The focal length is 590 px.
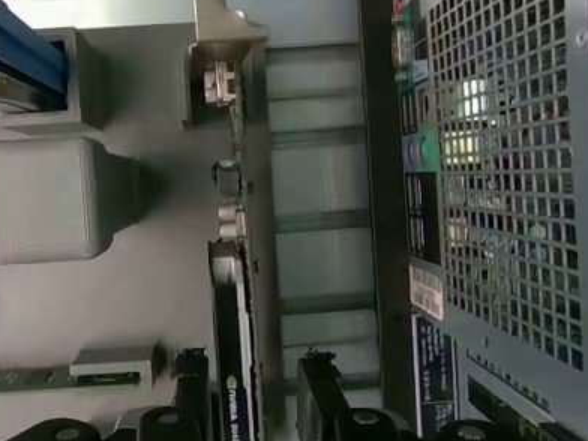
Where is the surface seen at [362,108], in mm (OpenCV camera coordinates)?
(32, -53, 284)

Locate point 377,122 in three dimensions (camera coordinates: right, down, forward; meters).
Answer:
(0.037, -0.044, 0.270)

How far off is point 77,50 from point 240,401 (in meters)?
0.15

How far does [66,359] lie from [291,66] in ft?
0.57

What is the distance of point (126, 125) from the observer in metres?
0.27

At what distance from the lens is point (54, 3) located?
26.4cm

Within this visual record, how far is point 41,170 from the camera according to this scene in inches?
5.11

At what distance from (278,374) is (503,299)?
128mm

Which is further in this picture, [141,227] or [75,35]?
[141,227]

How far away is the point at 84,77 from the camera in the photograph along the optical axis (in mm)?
233

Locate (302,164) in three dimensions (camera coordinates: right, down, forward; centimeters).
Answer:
(0.3, -2.7, 28.4)

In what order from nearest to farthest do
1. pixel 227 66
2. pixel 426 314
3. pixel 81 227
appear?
1. pixel 81 227
2. pixel 227 66
3. pixel 426 314

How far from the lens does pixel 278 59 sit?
0.917 ft

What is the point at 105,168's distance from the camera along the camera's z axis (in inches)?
6.00

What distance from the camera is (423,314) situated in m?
0.26

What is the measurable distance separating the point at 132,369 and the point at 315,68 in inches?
6.36

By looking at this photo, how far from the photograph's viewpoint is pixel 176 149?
0.27 meters

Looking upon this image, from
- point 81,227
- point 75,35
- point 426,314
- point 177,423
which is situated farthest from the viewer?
point 426,314

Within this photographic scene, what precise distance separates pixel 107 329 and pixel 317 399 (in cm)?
17.3

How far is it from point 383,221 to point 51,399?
6.89 inches

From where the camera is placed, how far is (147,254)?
27.2 centimetres

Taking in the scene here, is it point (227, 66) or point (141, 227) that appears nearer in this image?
point (227, 66)

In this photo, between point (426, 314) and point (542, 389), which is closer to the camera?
point (542, 389)
